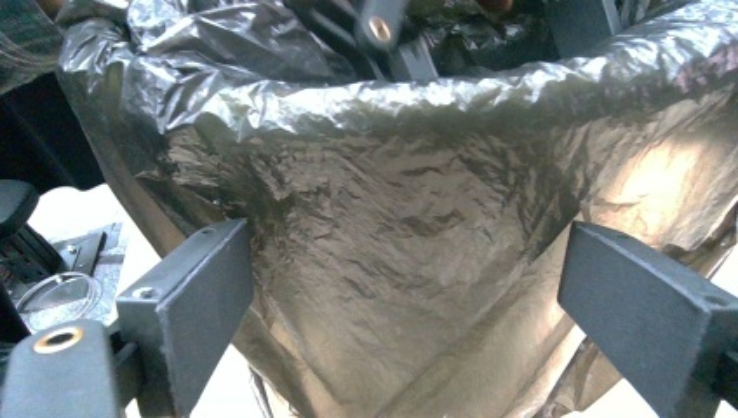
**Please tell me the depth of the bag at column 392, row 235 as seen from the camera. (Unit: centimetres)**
9.4 cm

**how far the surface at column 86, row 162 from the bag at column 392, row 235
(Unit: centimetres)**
147.4 cm

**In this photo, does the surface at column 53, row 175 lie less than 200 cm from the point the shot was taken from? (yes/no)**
yes

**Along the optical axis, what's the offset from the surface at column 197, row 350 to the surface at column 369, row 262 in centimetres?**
2.7 cm

